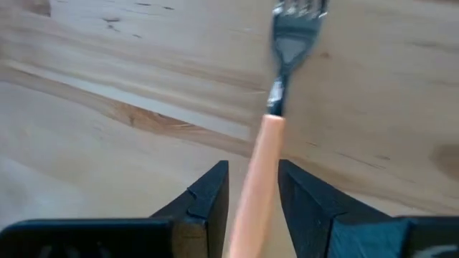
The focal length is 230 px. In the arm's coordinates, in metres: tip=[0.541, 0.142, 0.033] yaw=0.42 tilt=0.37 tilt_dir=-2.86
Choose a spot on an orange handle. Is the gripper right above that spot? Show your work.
Orange handle: at (262, 165)
Where the gripper would land: (269, 148)
Gap right in the picture ≈ -0.004 m
Gap up in the picture ≈ -0.010 m
Picture right, in the arm's axes = (cos(yaw), sin(yaw)) = (cos(0.42), sin(0.42)) = (0.913, 0.408)
Picture up, in the arm's axes = (-sin(yaw), cos(yaw)) = (-0.408, 0.913)
Move = gap right * picture right + gap up * picture up = -0.004 * (0.913, 0.408) + (-0.010) * (-0.408, 0.913) = (0.000, -0.011) m
Goal = tip + move = (0.541, 0.142) + (0.000, -0.011) = (0.541, 0.131) m
Length of the move = sqrt(0.000^2 + (-0.011)^2) = 0.011 m
Lined up (within 0.02 m)? 0.011 < 0.02, so yes
